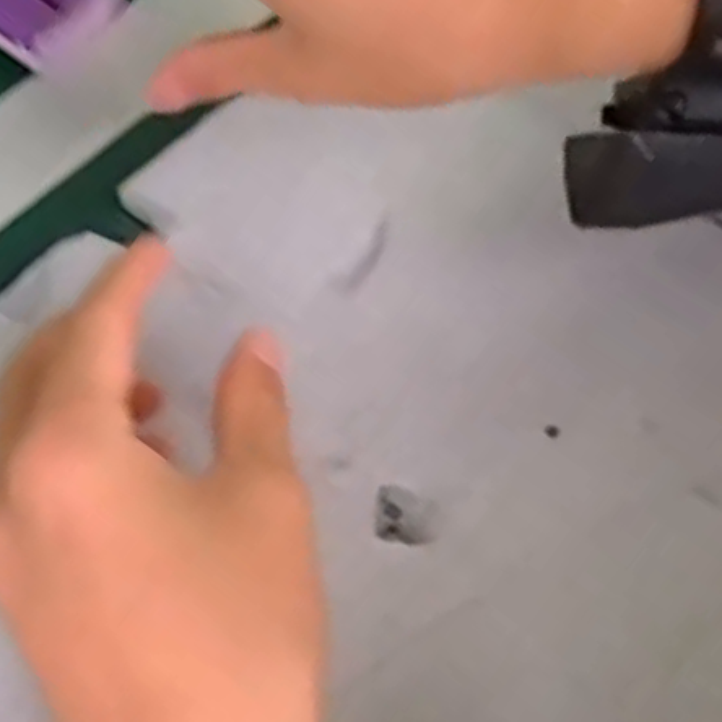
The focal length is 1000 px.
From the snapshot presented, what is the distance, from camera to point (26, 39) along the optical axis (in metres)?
0.34

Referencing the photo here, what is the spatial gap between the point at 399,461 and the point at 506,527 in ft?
0.12

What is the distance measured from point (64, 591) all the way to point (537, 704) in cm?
13.6

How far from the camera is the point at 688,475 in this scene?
0.974 feet

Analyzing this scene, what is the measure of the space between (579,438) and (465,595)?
0.06 m

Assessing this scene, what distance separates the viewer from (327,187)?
0.32 meters

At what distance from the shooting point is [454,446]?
298mm

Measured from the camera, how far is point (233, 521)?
0.21m

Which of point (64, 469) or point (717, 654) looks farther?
point (717, 654)

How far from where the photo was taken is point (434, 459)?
29.7 cm

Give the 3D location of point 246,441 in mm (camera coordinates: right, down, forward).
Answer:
(-27, 19, 229)

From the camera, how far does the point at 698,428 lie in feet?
1.00

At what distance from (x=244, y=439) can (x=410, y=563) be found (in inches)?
3.04

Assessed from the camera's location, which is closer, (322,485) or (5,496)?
(5,496)

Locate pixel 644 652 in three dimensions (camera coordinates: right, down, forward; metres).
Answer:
(0.075, 0.078, 0.278)

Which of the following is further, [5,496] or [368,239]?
[368,239]

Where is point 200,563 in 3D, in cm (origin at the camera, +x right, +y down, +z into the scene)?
(-3.2, 4.1, 19.9)

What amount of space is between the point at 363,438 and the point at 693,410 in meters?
0.10

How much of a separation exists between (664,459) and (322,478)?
0.10 m

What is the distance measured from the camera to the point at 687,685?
0.901ft

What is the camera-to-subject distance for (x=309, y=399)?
0.978ft

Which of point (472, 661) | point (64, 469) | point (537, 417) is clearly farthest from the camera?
point (537, 417)

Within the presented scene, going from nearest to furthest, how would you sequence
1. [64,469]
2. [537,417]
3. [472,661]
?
[64,469] → [472,661] → [537,417]
